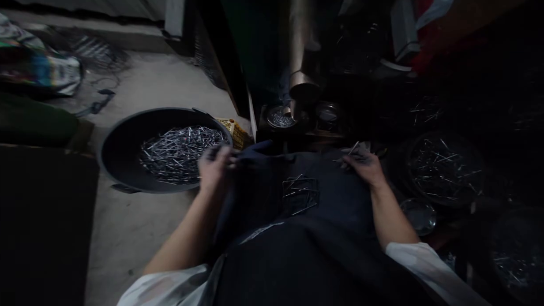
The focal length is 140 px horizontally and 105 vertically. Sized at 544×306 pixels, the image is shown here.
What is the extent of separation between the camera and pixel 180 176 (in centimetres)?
73.7

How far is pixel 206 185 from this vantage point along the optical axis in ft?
0.973

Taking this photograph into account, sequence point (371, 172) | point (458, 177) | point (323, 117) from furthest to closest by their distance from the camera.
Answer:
point (323, 117) → point (458, 177) → point (371, 172)

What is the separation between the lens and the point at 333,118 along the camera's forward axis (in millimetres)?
727

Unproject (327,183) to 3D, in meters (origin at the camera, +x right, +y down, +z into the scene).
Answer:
(0.167, 0.119, 0.389)

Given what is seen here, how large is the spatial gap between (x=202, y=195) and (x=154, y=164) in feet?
1.977

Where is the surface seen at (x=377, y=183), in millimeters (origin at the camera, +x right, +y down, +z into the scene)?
(246, 96, 280)

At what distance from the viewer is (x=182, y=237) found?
0.290 m

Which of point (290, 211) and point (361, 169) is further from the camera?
point (290, 211)

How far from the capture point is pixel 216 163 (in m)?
0.308

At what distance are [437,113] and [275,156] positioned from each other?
0.716 m

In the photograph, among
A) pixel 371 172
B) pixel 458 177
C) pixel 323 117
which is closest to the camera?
pixel 371 172

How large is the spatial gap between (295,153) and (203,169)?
0.249 m

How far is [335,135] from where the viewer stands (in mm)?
754

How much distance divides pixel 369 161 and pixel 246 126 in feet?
2.831

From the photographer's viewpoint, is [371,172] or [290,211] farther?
[290,211]

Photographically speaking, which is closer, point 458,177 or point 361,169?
point 361,169

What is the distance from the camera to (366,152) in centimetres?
30.1

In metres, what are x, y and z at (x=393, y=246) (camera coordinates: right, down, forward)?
(0.259, 0.266, 0.248)

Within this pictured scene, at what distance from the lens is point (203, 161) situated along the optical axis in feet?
1.059

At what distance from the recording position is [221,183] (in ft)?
0.999

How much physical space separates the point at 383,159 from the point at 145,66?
5.195ft

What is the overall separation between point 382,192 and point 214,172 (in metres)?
0.377
